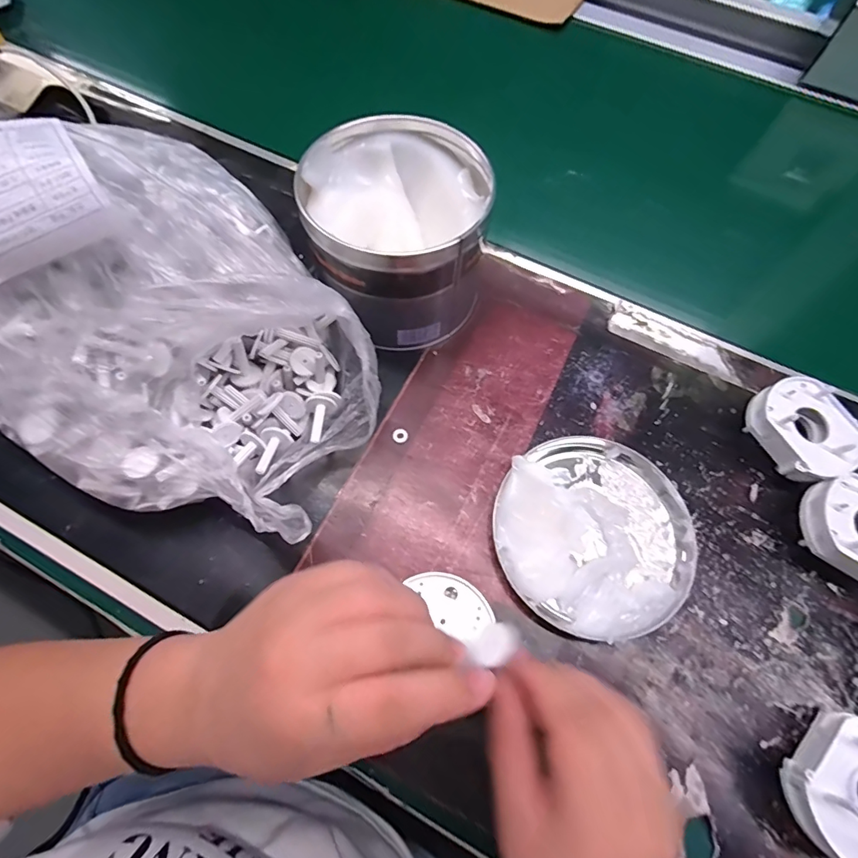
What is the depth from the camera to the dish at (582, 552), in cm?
30.0
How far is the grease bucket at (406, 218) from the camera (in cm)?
34.1
